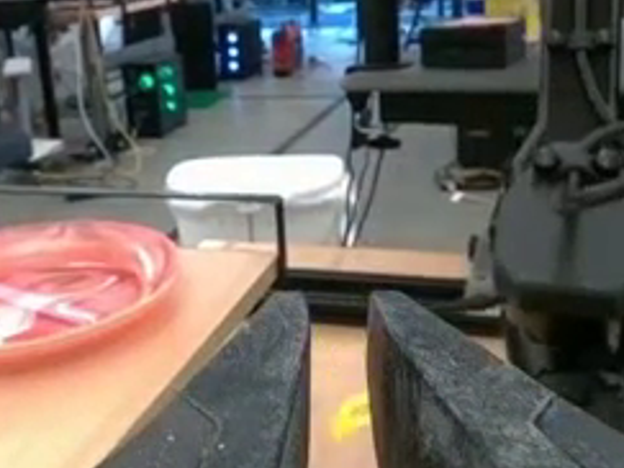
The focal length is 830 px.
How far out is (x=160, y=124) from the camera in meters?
4.841

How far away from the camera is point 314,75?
17.817 ft

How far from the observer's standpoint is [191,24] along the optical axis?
17.015 feet

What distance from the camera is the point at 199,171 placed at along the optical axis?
2045 millimetres

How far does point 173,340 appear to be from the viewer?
37.4cm

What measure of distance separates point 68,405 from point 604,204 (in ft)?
0.772

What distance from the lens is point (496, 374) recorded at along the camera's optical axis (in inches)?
3.17

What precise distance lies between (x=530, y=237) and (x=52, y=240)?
25.7 cm

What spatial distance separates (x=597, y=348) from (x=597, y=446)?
0.340 m

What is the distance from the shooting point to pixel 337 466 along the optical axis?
1.717 feet

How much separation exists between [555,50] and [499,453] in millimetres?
414

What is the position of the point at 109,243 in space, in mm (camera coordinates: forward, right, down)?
(446, -111, 5)

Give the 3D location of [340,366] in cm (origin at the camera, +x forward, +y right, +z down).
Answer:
(64.1, 2.0, 10.0)

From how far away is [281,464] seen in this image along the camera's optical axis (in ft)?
0.224

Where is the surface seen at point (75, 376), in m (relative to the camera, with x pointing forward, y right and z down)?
(0.346, -0.099, 0.059)

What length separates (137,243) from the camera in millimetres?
442
